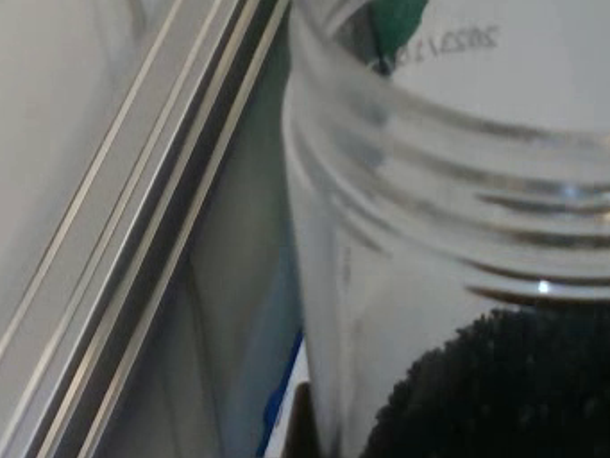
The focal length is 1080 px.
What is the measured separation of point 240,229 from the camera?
0.840 metres

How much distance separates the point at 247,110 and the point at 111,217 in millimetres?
154

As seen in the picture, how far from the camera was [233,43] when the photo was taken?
26.76 inches

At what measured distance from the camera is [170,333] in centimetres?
74.9

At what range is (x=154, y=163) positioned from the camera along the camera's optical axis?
0.607 m

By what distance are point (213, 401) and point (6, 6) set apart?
1.129 feet

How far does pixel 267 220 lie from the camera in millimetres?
884

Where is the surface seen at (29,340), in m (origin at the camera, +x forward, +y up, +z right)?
(0.552, -0.058, -0.141)

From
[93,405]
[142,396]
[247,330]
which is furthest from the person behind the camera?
[247,330]

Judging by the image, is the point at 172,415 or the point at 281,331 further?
the point at 281,331

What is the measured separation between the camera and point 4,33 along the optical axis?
61.1 cm

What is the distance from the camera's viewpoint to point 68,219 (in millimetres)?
599

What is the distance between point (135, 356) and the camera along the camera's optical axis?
0.584 metres

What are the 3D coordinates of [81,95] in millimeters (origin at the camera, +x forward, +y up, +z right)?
(675, 83, -140)

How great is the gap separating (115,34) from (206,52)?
7.8cm

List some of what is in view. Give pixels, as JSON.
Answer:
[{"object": "dark grains", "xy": [539, 417]}, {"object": "jar", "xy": [566, 267]}]

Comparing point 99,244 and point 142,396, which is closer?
point 99,244

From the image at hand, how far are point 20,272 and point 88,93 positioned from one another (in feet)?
0.434
